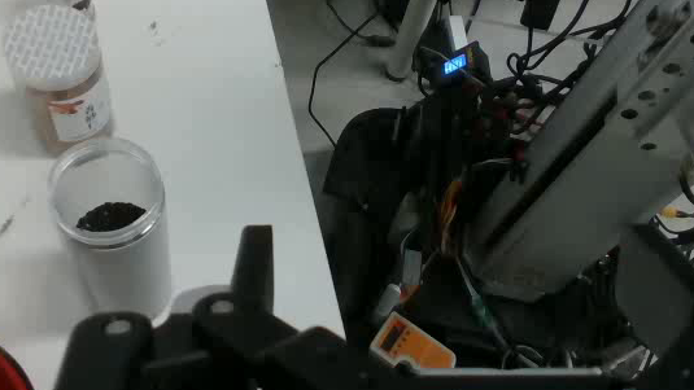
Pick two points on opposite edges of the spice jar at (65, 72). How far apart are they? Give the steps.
True span ~ 5.9 cm
Endpoints: (21, 89), (101, 60)
Span in pixels = sqrt((101 - 21)**2 + (89 - 60)**2) = 85 px
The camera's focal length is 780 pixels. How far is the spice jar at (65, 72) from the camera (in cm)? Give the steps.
Depth = focal length * true span / span in pixels = 780 * 5.9 / 85 = 54.1 cm
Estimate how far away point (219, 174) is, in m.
0.653
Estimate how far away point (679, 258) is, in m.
0.163
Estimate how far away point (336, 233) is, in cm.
110.0
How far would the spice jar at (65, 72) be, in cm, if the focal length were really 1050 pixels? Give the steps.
Depth = focal length * true span / span in pixels = 1050 * 5.9 / 85 = 72.9 cm
